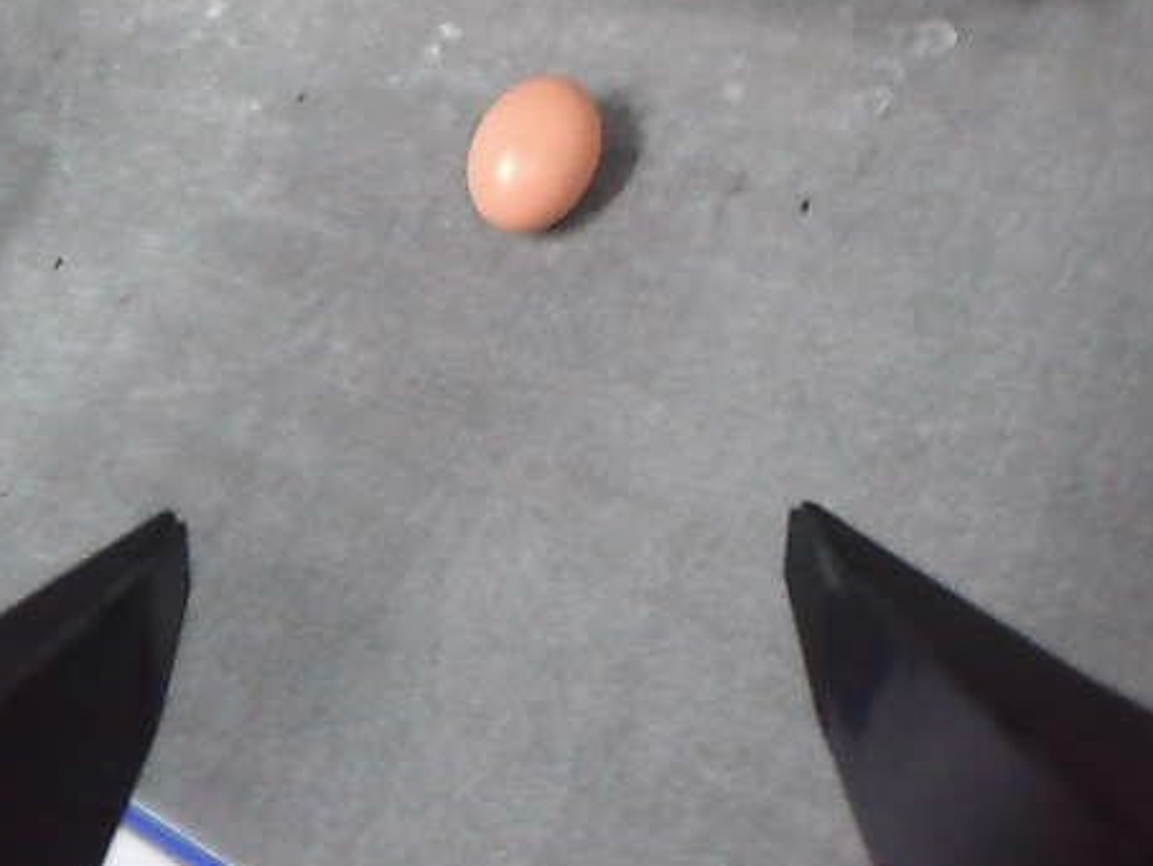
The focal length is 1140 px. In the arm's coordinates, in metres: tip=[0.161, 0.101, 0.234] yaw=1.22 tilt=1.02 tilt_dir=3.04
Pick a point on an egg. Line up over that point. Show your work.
Egg: pixel (535, 143)
Spot straight below the gripper: (800, 840)
Error right in the picture ≈ -0.050 m
Error up in the picture ≈ 0.206 m
Picture right, in the arm's axes = (cos(yaw), sin(yaw)) = (cos(1.22), sin(1.22)) = (0.344, 0.939)
Picture up, in the arm's axes = (-sin(yaw), cos(yaw)) = (-0.939, 0.344)
Move = error right · picture right + error up · picture up = -0.050 · (0.344, 0.939) + 0.206 · (-0.939, 0.344) = (-0.211, 0.024) m
New position = tip + move = (0.161, 0.101) + (-0.211, 0.024) = (-0.050, 0.125) m
Distance to move = √((-0.211)² + 0.024²) = 0.212 m
Lined up to begin with (within 0.02 m)? 0.212 ≥ 0.02, so no
